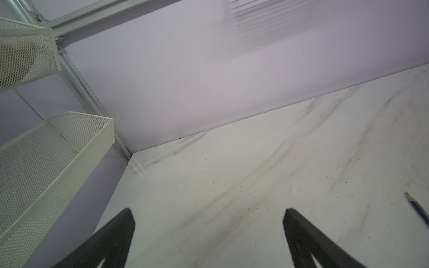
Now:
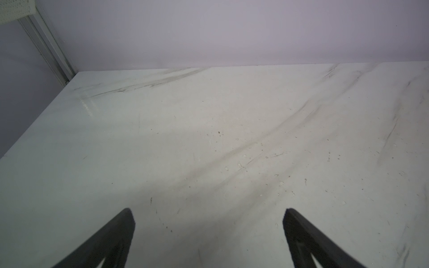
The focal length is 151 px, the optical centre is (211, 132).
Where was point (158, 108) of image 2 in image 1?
[177, 170]
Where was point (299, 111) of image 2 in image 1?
[274, 153]
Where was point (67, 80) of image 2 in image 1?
[128, 160]
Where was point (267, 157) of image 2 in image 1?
[243, 196]
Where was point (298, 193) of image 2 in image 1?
[261, 220]
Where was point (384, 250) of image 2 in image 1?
hidden
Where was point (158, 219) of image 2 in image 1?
[175, 244]
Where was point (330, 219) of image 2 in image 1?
[280, 237]
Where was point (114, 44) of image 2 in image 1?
[151, 131]
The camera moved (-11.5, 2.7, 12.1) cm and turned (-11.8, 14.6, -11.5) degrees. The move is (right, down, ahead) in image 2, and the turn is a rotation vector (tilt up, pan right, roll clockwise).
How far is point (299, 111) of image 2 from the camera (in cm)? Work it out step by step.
In image 1: (274, 153)
Lens distortion: small
Without the rotation = (274, 153) rotated by (11.8, -14.6, 11.5) degrees = (230, 129)
Disparity in x = 230 − 299 = -69 px
Pixels from centre = 230 − 211 = 19 px
Depth = (focal length × move right − pixels from centre × move ahead) / disparity = (151 × (-11.5) − 19 × 12.1) / (-69) = (-1736.5 − 229.9) / (-69) = -1966.4 / (-69) = 28.5 cm
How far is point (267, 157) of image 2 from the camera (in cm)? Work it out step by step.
In image 1: (243, 196)
Lens distortion: small
Without the rotation = (243, 196) rotated by (11.8, -14.6, 11.5) degrees = (194, 162)
Disparity in x = 194 − 267 = -73 px
Pixels from centre = 194 − 211 = -17 px
Depth = (focal length × move right − pixels from centre × move ahead) / disparity = (151 × (-11.5) − (-17) × 12.1) / (-73) = (-1736.5 − (-205.7)) / (-73) = -1530.8 / (-73) = 21.0 cm
